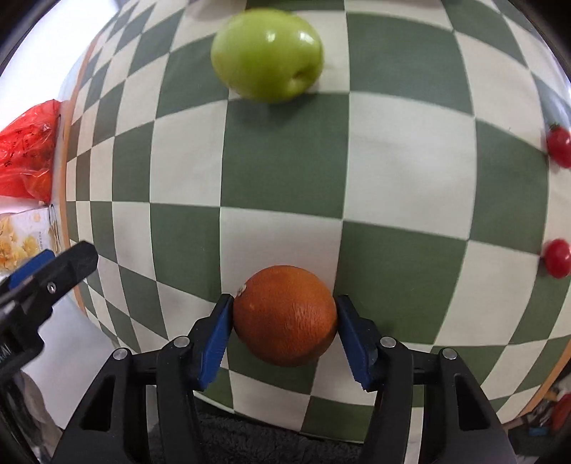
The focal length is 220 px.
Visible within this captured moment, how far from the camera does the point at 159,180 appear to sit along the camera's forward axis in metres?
0.181

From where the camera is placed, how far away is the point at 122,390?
45 millimetres

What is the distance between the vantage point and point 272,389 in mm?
190

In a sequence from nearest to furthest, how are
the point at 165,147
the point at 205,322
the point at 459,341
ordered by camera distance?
the point at 205,322, the point at 459,341, the point at 165,147

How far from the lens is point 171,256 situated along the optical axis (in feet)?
0.640

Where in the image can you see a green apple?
[267, 54]

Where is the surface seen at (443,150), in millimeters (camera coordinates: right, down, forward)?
(101, -58, 102)

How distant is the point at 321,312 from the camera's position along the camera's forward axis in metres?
0.102

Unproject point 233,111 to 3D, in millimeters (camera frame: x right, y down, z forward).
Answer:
(-37, -99, 142)

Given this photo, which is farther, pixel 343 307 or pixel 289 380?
pixel 289 380

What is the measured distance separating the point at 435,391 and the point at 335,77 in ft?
0.584

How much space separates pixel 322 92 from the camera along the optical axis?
120 millimetres

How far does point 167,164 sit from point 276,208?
11.7cm

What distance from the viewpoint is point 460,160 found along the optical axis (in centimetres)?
9.9

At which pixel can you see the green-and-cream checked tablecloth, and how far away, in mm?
(393, 171), 118 mm

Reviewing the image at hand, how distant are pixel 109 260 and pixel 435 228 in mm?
379

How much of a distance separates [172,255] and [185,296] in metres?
0.043

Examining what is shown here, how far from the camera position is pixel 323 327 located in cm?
10.0

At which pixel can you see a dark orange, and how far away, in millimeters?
[284,316], 98 millimeters

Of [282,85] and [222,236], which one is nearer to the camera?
[282,85]
